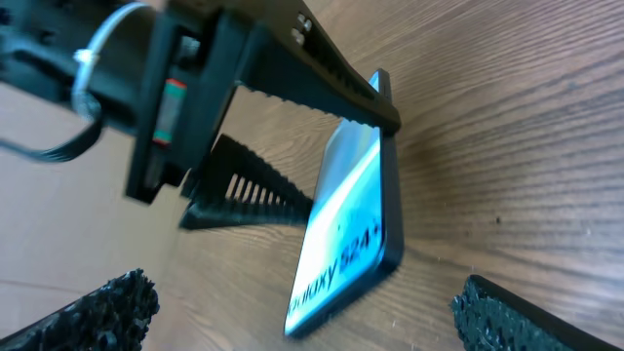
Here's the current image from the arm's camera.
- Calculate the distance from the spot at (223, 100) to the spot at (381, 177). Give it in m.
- 0.066 meters
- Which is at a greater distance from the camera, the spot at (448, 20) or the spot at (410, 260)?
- The spot at (448, 20)
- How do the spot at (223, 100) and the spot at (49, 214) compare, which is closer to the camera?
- The spot at (223, 100)
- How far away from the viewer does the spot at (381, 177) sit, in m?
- 0.122 meters
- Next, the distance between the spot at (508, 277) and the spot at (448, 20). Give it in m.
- 0.227 meters
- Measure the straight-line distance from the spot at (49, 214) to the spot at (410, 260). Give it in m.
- 0.765 meters
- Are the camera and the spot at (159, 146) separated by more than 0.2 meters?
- No
